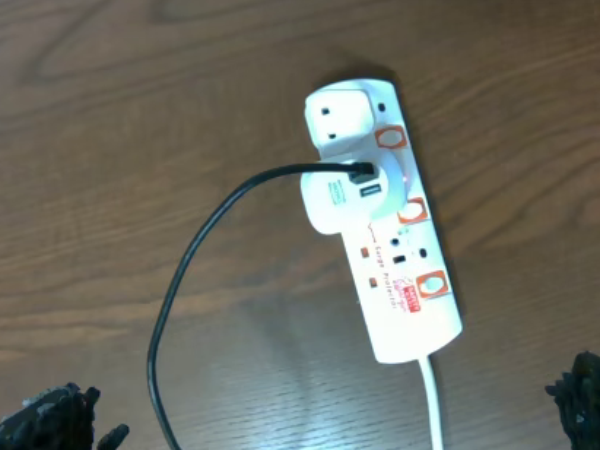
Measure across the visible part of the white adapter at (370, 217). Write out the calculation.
True size: about 20.5 cm
Opposite edges: (332, 85), (412, 360)
Apparent size = sqrt((412 - 332)^2 + (360 - 85)^2) = 286 px
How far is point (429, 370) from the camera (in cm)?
34.9
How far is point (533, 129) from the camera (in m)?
0.349
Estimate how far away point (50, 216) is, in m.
0.419
